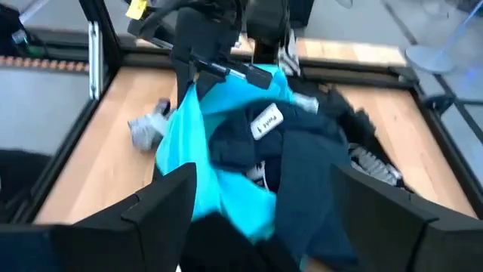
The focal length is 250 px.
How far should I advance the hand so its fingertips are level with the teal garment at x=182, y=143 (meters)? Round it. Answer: Approximately 0.20 m.
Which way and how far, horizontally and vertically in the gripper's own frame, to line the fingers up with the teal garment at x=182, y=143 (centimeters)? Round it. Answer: 9 cm to the left, then 7 cm down.
